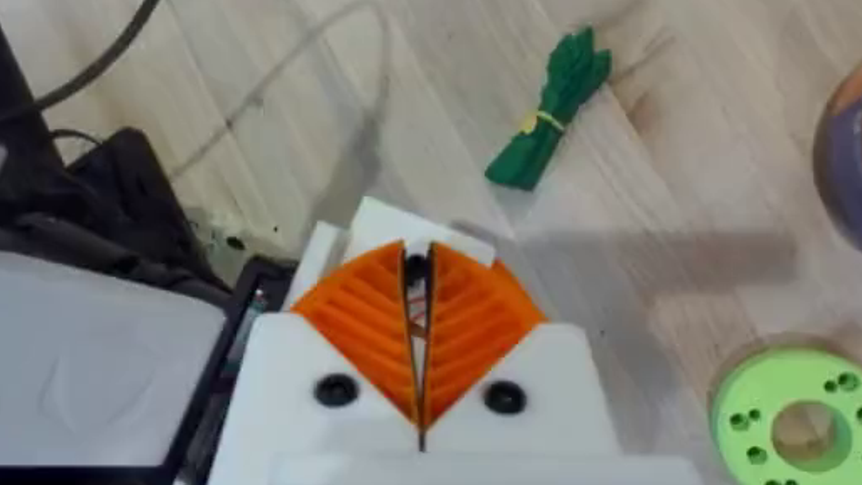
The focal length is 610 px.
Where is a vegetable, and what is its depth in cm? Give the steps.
Position in the image: (549, 111)
Edge pixels: (499, 185), (595, 42)
Apparent span = √((595 − 499)² + (185 − 42)²) = 172 px
True span ≈ 9.6 cm
Distance from the camera = focal length × true span ÷ apparent span = 610 × 9.6 ÷ 172 = 34.0 cm
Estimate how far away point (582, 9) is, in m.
0.373
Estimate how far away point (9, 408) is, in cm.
16.4
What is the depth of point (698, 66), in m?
0.356
